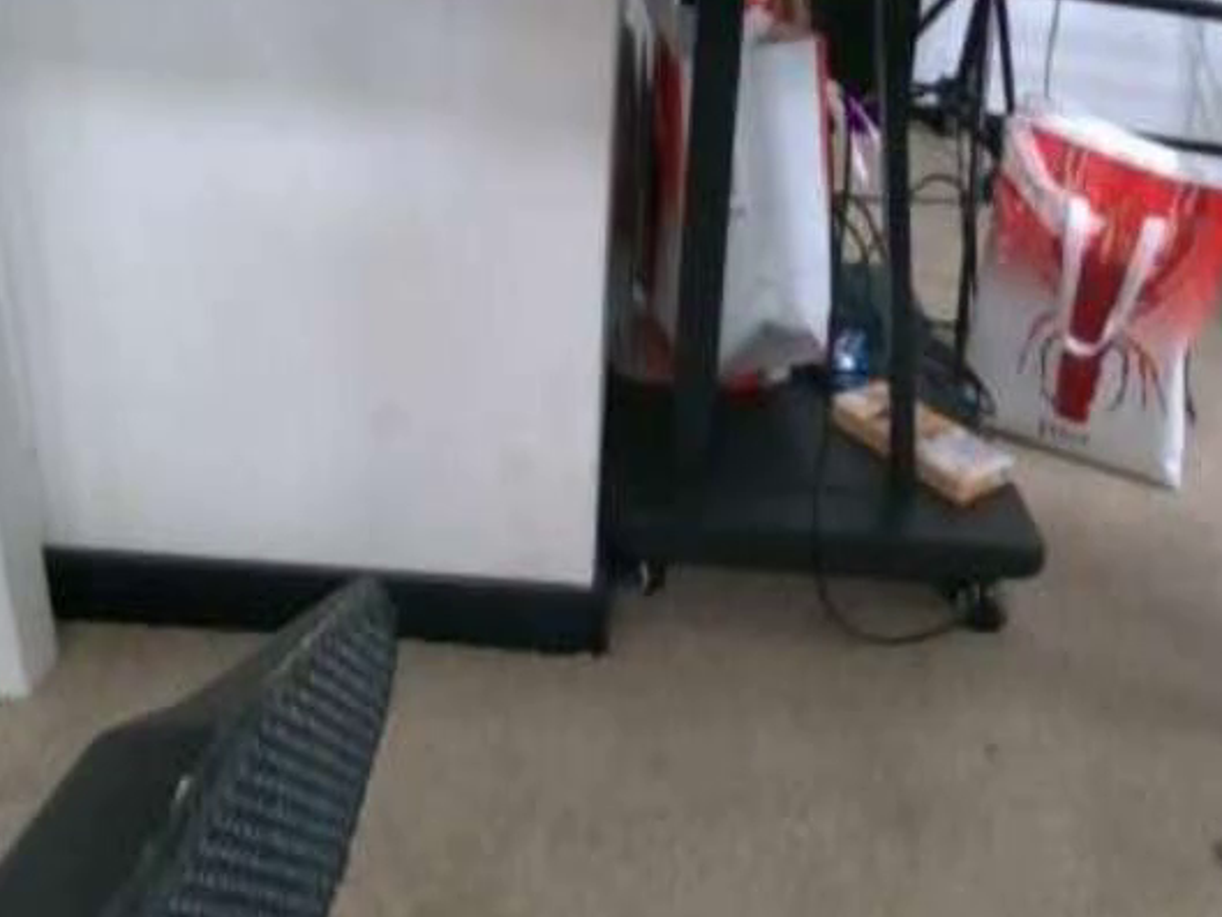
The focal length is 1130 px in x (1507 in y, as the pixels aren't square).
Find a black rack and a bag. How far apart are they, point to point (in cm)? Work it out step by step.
Black rack: at (714, 481), depth ≈ 105.1 cm
Bag: at (1116, 232), depth ≈ 129.6 cm
Difference across the image ≈ 50.1 cm
Depth difference = 129.6 − 105.1 = 24.5 cm
Distance = √(difference across the image² + depth difference²) = √(50.1² + 24.5²) = 55.8 cm
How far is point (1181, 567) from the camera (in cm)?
122.0
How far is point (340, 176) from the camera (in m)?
0.810
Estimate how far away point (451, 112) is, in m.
0.803
